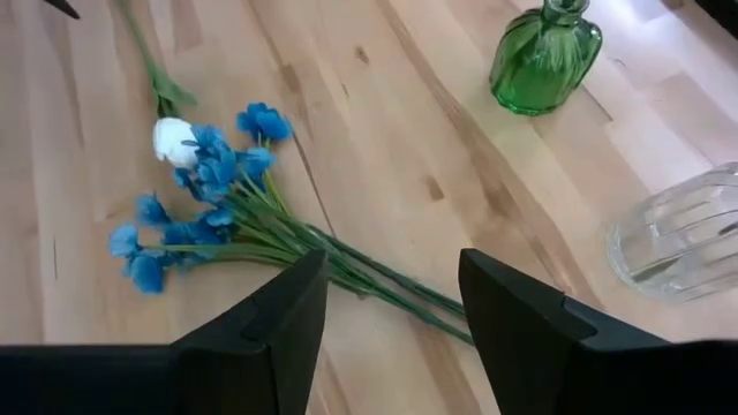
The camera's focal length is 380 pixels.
pre-approach fingertip alignment for the white bud at (173,128) (millimeters): 164 left / 8 up
lateral correction for the green vase at (551,40) (millimeters): 110 right
approach-axis distance from the gripper tips to the green vase at (551,40) (millimeters): 171
Vertical direction from the tool axis to the green vase at (551,40) in wrist view: up
